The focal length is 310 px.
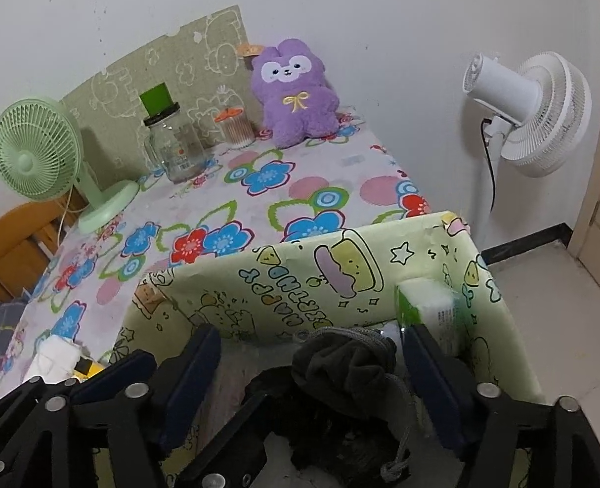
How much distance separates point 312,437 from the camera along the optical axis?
14.5 centimetres

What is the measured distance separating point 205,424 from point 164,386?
14.0cm

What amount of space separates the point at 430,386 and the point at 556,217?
4.251 ft

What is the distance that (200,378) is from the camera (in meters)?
0.09

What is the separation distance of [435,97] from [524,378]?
0.70 m

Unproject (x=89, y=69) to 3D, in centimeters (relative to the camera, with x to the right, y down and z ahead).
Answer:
(-48.0, -39.3, 48.0)

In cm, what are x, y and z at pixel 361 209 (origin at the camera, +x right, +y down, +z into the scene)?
(6.8, -3.9, 33.3)

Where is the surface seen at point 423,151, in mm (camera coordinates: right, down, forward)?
(312, -238, 705)

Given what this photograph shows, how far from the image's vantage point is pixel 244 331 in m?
0.20

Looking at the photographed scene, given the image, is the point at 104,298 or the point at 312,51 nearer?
the point at 104,298

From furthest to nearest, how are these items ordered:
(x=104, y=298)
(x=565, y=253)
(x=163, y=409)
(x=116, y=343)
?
(x=565, y=253) > (x=104, y=298) > (x=116, y=343) > (x=163, y=409)

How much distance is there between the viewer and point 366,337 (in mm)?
155

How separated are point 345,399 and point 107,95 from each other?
2.415 feet

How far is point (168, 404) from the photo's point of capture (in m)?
0.07

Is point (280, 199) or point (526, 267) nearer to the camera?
point (280, 199)

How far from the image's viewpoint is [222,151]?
1.986 ft

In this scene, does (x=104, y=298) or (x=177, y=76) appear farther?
(x=177, y=76)

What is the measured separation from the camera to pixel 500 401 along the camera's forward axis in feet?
0.20

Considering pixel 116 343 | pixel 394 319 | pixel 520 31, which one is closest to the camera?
pixel 116 343

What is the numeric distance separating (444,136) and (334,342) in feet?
2.31

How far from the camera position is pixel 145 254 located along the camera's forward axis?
39.7 centimetres

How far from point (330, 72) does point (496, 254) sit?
909 mm

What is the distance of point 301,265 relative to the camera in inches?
6.67
